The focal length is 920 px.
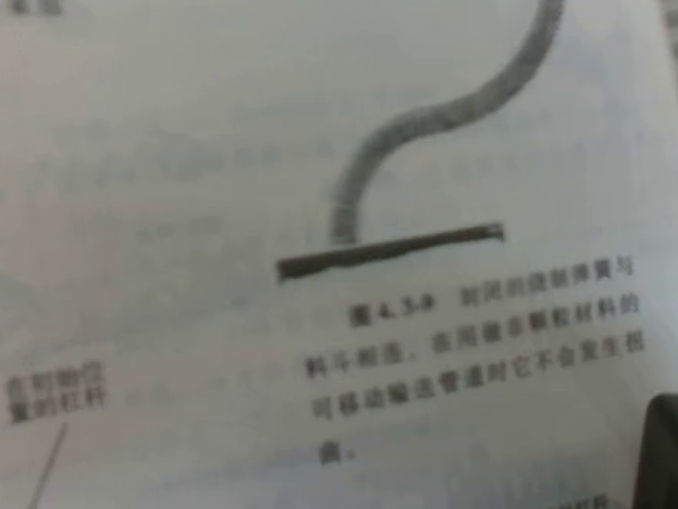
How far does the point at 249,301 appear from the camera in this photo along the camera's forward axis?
0.388 feet

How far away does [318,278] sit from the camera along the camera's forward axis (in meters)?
0.121

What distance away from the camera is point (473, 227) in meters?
0.128

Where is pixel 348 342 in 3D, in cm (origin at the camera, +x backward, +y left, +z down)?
(-11.9, -0.1, 1.1)

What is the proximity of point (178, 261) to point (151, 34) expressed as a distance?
0.098ft

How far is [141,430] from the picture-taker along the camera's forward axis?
0.368ft

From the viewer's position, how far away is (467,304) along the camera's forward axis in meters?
0.126

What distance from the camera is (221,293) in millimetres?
118

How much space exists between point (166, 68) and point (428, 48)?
3.6 cm

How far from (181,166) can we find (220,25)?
20 mm

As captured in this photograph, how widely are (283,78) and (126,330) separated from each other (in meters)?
0.039

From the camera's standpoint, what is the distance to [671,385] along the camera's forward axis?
13.2cm

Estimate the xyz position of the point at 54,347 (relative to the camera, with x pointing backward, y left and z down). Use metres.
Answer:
(-0.113, 0.034, 0.011)

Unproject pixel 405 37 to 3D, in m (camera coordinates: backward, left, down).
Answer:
(-0.128, -0.009, -0.030)

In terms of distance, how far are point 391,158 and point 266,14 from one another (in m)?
0.026

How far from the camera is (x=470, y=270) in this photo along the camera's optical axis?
0.415 feet

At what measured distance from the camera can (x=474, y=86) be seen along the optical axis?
0.130 meters

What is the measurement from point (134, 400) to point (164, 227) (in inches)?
0.87
